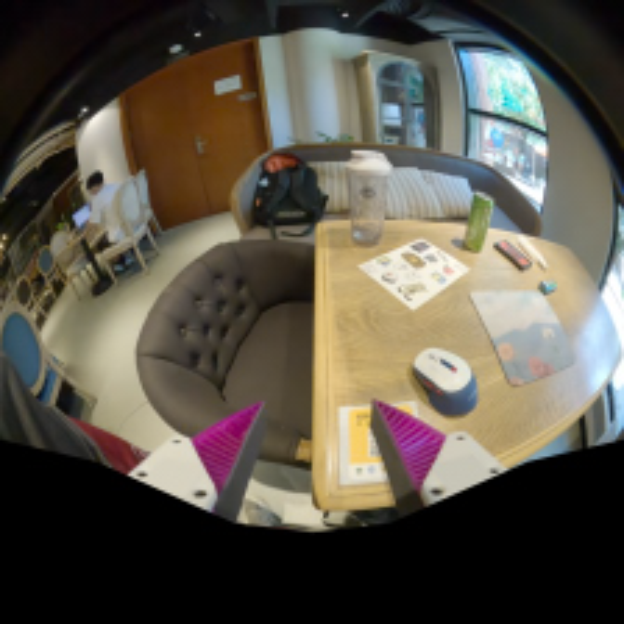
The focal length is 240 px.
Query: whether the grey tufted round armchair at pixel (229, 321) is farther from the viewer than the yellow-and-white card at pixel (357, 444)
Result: yes
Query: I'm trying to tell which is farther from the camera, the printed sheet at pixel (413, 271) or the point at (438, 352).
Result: Seen from the camera, of the printed sheet at pixel (413, 271) and the point at (438, 352) the further one is the printed sheet at pixel (413, 271).
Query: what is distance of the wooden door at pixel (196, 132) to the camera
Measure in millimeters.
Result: The photo places the wooden door at pixel (196, 132) at a depth of 2141 mm.
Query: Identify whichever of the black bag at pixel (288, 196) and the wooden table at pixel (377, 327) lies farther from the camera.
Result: Of the black bag at pixel (288, 196) and the wooden table at pixel (377, 327), the more distant from the viewpoint is the black bag.
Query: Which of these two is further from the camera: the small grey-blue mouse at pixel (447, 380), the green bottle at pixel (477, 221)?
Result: Comparing how far the small grey-blue mouse at pixel (447, 380) and the green bottle at pixel (477, 221) are from the camera, the farther is the green bottle.
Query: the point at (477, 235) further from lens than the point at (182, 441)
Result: yes
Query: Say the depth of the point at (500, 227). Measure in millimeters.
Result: The estimated depth of the point at (500, 227) from the camera is 1007 mm.
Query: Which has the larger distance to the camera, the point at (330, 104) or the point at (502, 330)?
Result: Comparing how far the point at (330, 104) and the point at (502, 330) are from the camera, the farther is the point at (330, 104).
